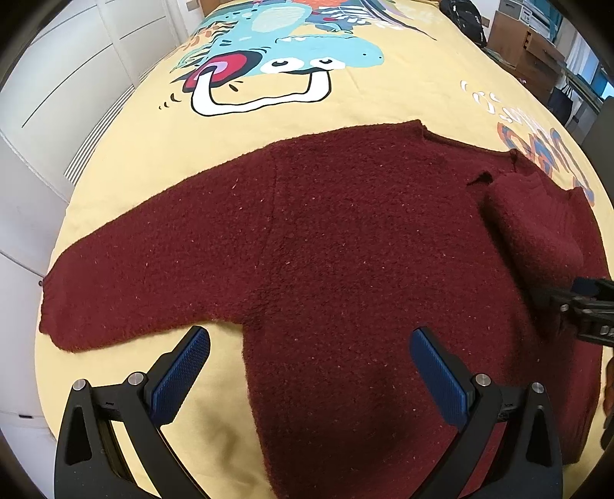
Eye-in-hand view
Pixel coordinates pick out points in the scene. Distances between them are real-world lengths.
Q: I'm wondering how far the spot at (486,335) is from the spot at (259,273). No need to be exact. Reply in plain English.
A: Somewhere around 21cm.
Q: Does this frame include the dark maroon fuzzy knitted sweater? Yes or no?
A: yes
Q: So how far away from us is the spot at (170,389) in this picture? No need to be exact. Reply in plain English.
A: 7cm.
